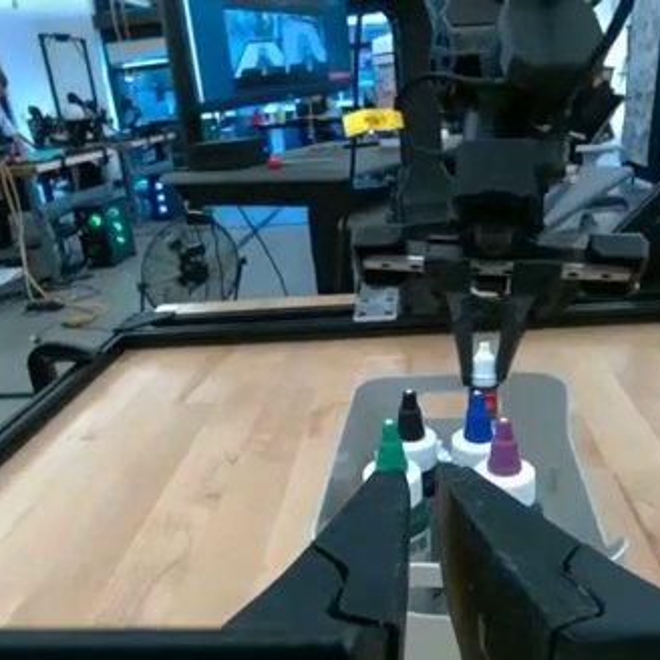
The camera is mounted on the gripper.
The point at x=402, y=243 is 176 millimetres above the table.
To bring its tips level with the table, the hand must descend 216 millimetres.
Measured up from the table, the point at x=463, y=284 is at 155 millimetres.
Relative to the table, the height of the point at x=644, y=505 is 0 millimetres.
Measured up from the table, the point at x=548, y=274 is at 159 millimetres.
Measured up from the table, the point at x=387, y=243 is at 179 millimetres.
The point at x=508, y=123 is 245 millimetres above the table.
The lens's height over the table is 279 millimetres.
